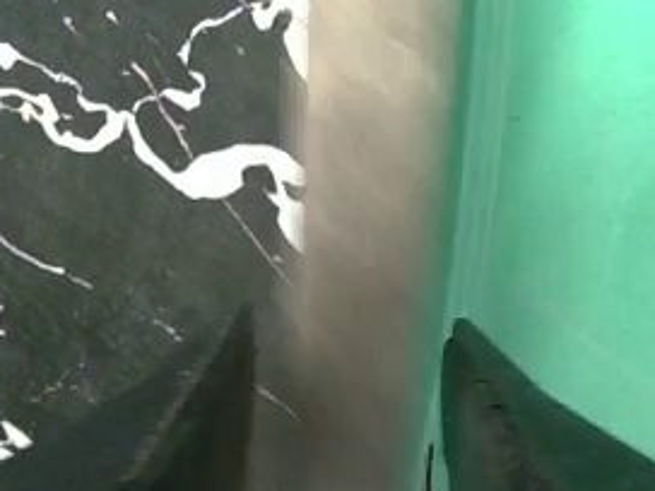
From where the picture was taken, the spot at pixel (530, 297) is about 20 cm away.
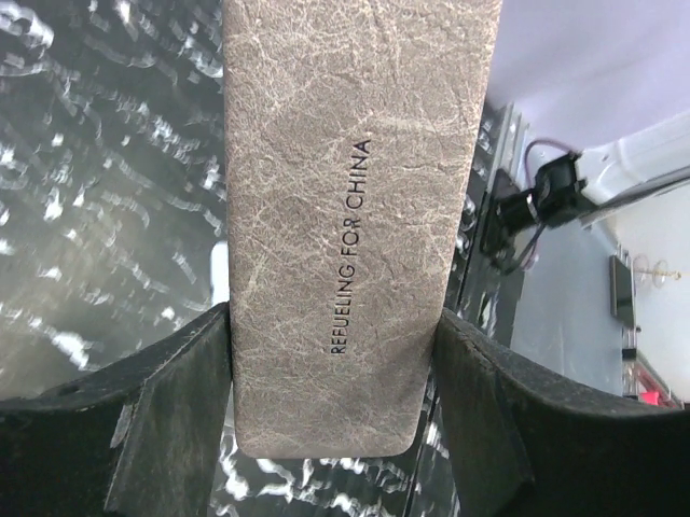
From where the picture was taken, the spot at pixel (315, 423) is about 14 cm away.
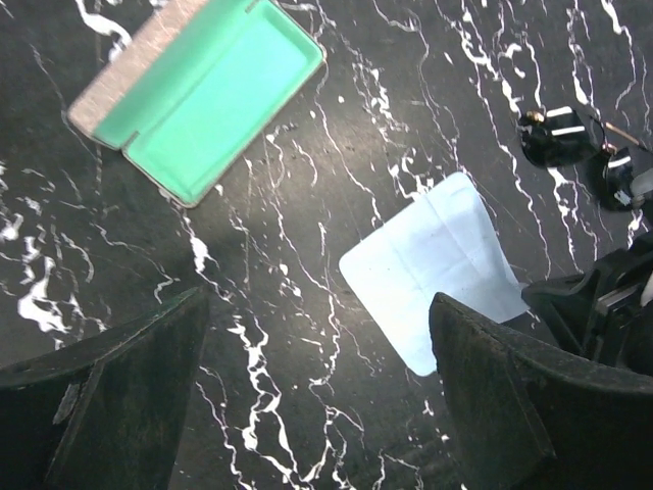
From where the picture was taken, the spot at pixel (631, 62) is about 37 cm away.
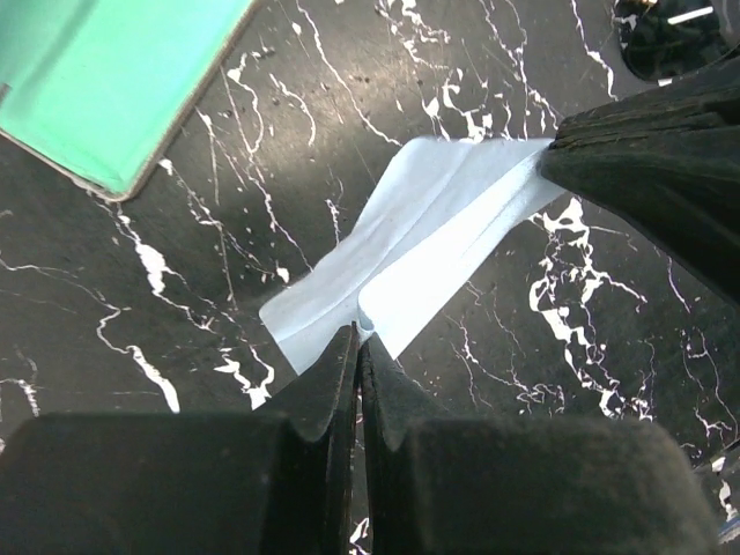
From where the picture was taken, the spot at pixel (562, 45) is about 26 cm away.
